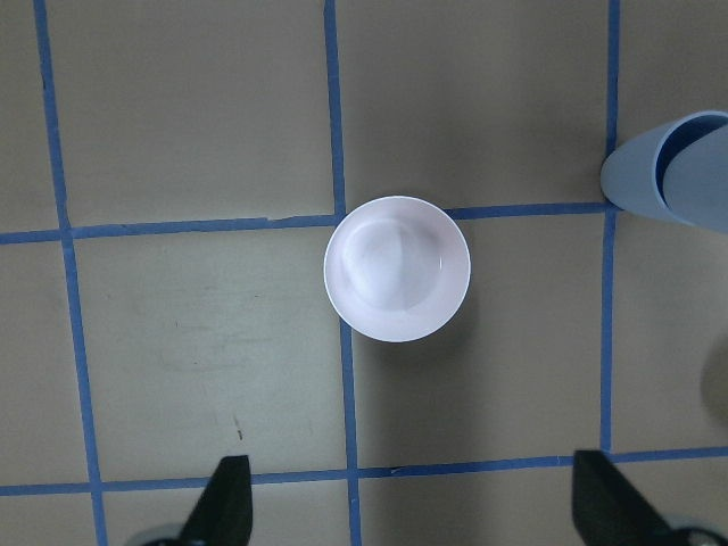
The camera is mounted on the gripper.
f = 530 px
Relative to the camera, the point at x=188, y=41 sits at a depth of 444 mm.
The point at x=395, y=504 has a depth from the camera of 504 mm.
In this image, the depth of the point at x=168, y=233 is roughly 466 mm.
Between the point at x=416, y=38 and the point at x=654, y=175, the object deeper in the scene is the point at x=416, y=38.
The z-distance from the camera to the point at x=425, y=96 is 456 mm.
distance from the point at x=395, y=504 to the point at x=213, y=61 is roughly 434 mm
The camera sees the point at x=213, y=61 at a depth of 447 mm.
